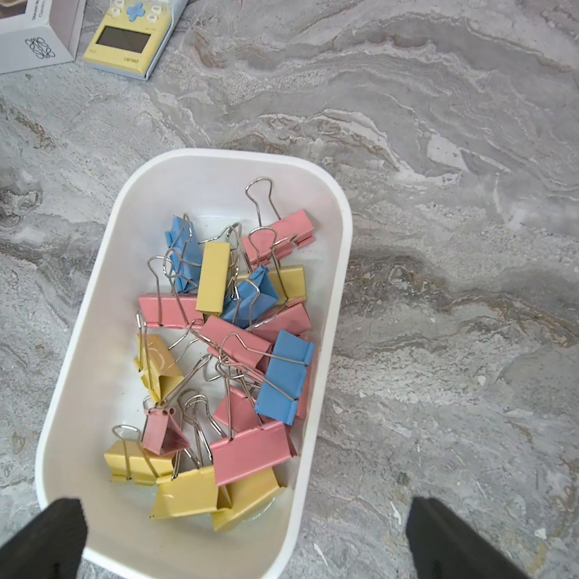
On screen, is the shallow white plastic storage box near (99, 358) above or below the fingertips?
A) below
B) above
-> B
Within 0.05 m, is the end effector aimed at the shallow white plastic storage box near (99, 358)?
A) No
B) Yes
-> A
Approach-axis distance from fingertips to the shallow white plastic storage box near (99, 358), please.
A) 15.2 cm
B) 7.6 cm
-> A
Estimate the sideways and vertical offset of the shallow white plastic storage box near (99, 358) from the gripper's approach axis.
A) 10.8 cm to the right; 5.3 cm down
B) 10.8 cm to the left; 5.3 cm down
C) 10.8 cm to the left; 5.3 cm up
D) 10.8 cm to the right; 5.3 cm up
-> B
